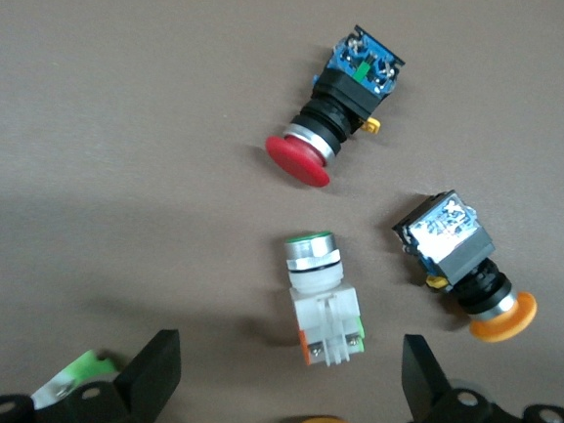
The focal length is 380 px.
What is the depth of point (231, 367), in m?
0.206
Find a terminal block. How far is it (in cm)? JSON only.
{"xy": [357, 79], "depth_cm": 18.8}
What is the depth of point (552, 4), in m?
0.237
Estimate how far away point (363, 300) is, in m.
0.217
